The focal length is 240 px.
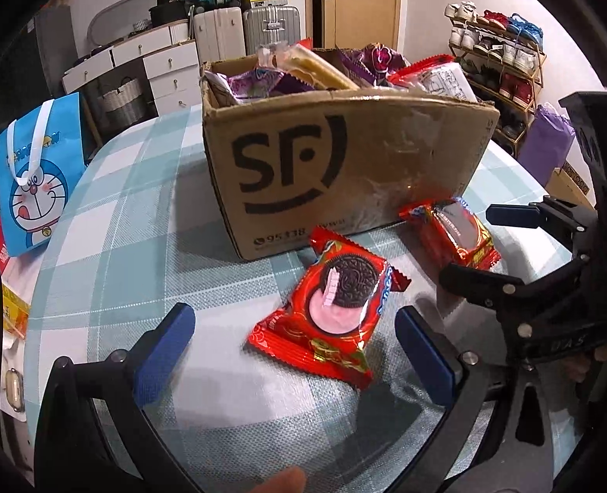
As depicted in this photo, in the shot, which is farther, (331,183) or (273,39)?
(273,39)

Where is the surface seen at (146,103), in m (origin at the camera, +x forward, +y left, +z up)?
(1.542, 1.417, 1.293)

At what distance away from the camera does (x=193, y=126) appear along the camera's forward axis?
1.284 ft

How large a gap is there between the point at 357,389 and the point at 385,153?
0.16 m

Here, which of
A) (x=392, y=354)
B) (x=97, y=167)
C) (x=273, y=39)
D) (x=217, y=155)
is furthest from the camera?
(x=273, y=39)

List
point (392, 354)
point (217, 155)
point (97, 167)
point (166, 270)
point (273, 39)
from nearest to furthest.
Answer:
1. point (217, 155)
2. point (392, 354)
3. point (166, 270)
4. point (97, 167)
5. point (273, 39)

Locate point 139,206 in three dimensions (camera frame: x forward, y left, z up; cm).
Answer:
(25.3, 21.0, 5.0)

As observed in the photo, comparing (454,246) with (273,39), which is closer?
(454,246)

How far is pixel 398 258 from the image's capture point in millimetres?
207

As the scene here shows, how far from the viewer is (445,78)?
0.14 m

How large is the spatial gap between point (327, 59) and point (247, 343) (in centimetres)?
32.9

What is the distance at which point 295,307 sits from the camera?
0.15 metres

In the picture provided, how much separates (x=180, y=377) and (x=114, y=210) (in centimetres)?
24.6

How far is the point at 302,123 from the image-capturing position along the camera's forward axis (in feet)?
0.38

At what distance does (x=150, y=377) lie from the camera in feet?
0.22

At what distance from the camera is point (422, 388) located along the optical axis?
0.14 metres

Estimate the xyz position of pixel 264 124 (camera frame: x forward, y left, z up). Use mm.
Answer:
(109, 19, 62)

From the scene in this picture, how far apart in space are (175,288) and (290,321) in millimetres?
112

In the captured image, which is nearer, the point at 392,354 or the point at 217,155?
the point at 217,155

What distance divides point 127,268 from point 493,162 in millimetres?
605

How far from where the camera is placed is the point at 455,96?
14.4cm

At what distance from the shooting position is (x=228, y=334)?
166mm

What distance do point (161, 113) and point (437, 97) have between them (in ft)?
7.21
